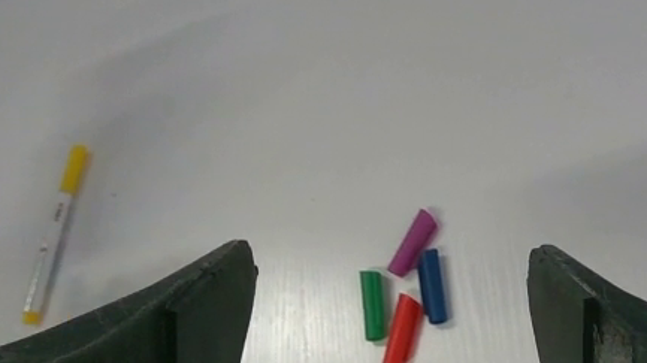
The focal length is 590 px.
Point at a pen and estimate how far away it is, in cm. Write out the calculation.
Location: (48, 256)
Endpoints: (29, 323), (80, 145)
Size in pixels = √((80 − 29)² + (323 − 145)²) = 185 px
Actual size ≈ 13.9 cm
Distance = focal length × actual size / size in pixels = 590 × 13.9 / 185 = 44.3 cm
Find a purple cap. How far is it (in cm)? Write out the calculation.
Location: (423, 227)
Endpoints: (395, 273), (430, 216)
Size in pixels = √((430 − 395)² + (273 − 216)²) = 67 px
Actual size ≈ 3.9 cm
Distance = focal length × actual size / size in pixels = 590 × 3.9 / 67 = 34.3 cm
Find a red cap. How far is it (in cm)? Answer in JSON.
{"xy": [407, 317], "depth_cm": 32.7}
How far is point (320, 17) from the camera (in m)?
0.457
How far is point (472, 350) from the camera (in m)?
0.316
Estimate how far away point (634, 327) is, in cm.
8.9
